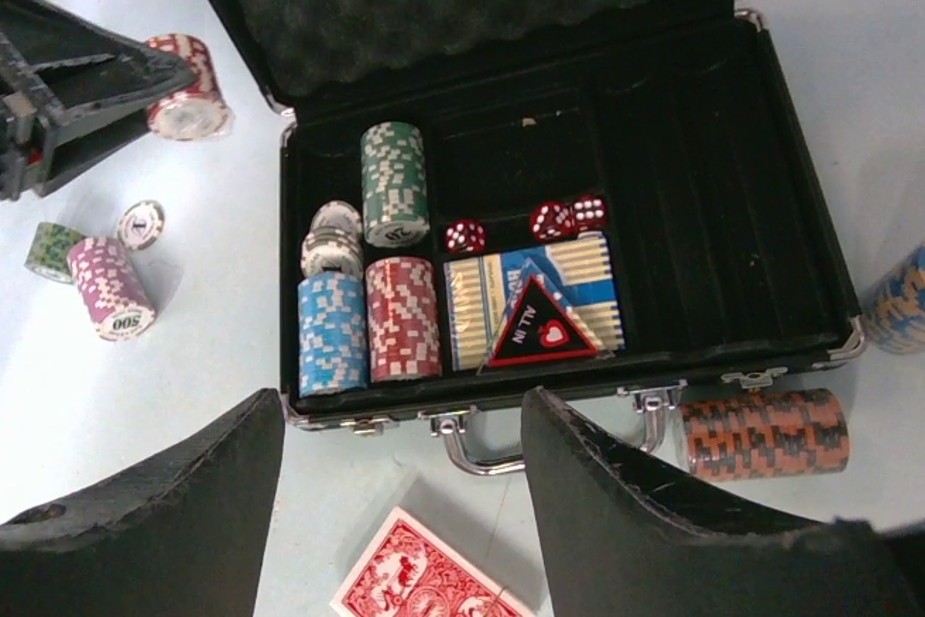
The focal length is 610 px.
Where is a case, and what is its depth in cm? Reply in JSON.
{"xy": [606, 92], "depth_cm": 36.9}
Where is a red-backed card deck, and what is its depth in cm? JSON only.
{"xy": [432, 612], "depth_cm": 31.1}
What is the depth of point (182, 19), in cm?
52.9
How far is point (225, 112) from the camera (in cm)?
31.1
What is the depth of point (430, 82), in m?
0.382
